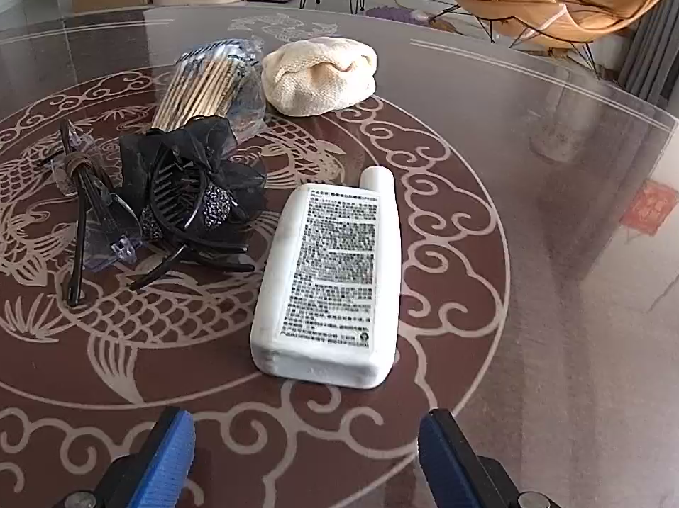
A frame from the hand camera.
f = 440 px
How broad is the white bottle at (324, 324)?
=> ~48mm
